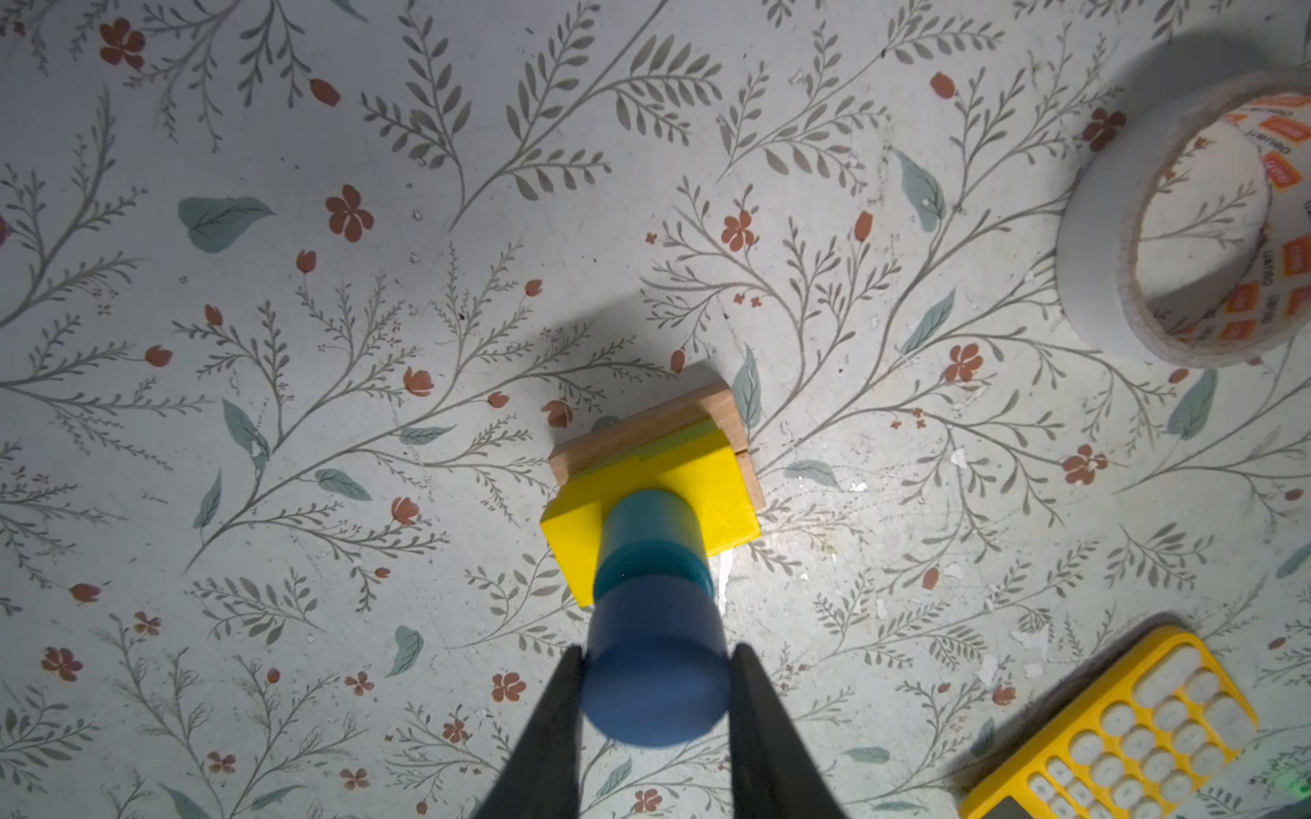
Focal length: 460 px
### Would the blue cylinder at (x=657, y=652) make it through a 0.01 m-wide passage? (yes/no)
no

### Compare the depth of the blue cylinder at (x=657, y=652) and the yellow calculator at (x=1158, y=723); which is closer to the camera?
blue cylinder

